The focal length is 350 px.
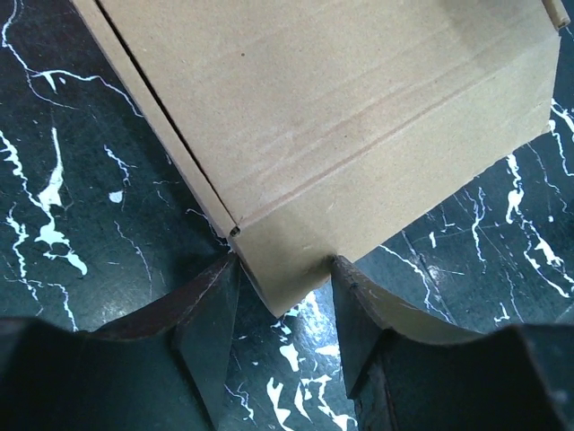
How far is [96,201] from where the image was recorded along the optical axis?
15.3 centimetres

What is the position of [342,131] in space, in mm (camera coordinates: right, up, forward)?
(20, 32, 128)

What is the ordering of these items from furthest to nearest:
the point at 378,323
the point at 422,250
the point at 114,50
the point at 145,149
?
1. the point at 422,250
2. the point at 145,149
3. the point at 114,50
4. the point at 378,323

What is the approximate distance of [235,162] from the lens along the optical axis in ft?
0.390

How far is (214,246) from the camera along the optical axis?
165mm

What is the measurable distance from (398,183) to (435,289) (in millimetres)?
84

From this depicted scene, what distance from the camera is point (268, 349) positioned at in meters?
0.169

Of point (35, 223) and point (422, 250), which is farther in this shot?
point (422, 250)

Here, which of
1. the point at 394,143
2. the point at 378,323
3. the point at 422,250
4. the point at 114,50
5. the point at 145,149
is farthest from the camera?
the point at 422,250

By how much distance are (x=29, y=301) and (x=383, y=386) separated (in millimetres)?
148

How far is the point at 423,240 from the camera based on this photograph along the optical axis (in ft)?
0.632

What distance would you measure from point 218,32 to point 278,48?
0.069 ft

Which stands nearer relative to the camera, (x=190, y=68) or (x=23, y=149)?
(x=190, y=68)

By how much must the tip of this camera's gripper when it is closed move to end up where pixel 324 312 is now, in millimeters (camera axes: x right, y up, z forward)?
(20, -28, 27)

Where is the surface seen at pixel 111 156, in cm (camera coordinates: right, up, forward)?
(-7.9, 2.8, 15.6)

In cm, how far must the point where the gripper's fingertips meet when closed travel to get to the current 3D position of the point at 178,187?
6.1

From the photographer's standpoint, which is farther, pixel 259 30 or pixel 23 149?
pixel 23 149

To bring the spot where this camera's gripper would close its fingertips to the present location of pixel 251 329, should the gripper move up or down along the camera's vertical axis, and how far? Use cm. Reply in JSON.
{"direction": "down", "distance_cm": 3.3}

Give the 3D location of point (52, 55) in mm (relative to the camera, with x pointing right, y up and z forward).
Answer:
(-104, 72, 152)

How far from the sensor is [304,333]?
17.3 centimetres

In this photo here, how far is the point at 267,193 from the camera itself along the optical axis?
0.120 metres

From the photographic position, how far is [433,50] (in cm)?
14.0

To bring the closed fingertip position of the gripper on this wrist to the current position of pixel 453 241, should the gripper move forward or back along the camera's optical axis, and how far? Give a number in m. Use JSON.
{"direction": "forward", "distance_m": 0.048}

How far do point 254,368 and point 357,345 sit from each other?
87 mm

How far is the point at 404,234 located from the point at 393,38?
0.099m

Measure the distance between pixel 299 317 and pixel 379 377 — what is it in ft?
0.334

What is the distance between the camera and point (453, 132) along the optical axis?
0.468ft
